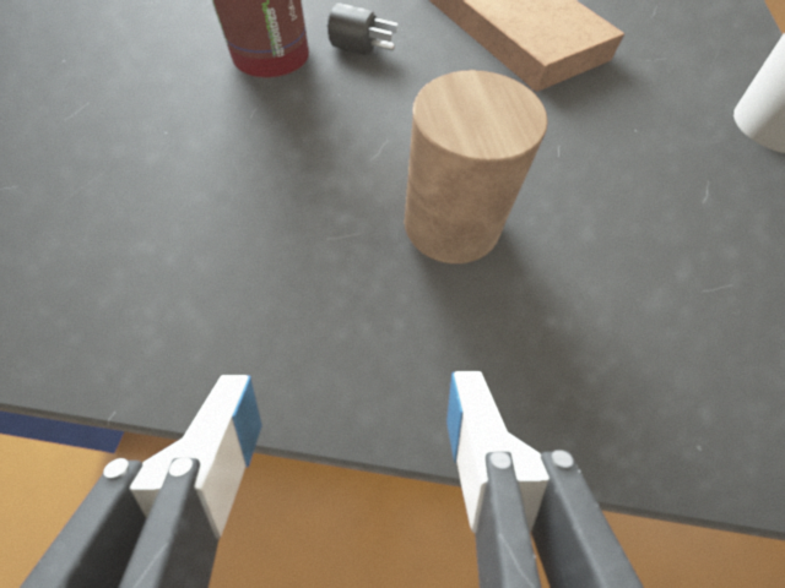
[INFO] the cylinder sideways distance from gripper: 1.8 inches to the right
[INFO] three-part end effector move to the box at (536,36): 5.2 inches to the right, 4.5 inches up and 10.4 inches forward
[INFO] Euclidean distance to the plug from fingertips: 11.5 inches
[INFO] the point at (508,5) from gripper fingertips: 13.8 inches
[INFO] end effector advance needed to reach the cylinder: 2.8 inches
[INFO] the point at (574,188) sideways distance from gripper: 5.4 inches to the right
